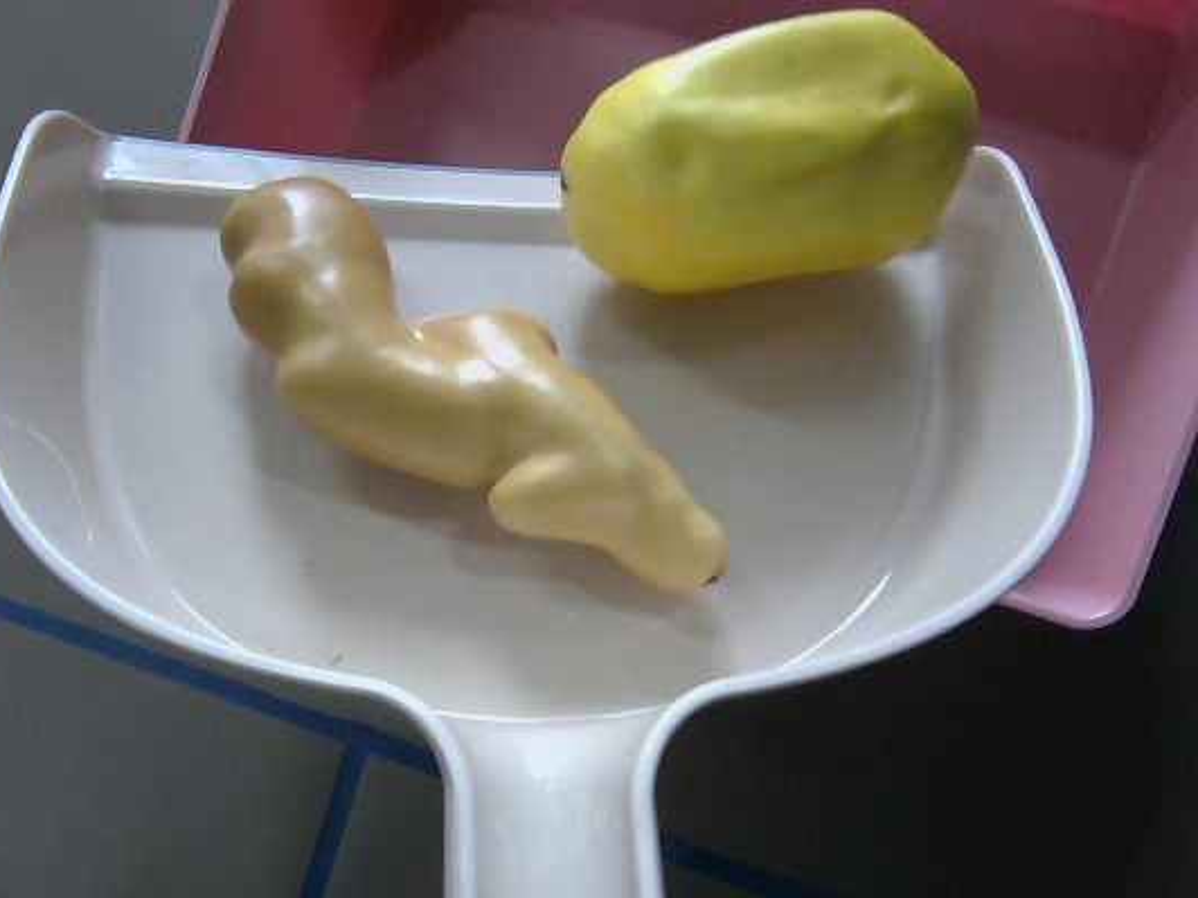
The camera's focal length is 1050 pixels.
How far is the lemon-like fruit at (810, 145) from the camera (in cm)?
21.2
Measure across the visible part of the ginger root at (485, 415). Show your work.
Actual size ≈ 13.3 cm
Edge pixels: (221, 237), (719, 573)
Size in the image = √((719 - 221)² + (573 - 237)²) = 601 px
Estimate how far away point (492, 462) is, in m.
0.212
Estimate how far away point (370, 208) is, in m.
0.252
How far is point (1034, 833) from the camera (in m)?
0.383
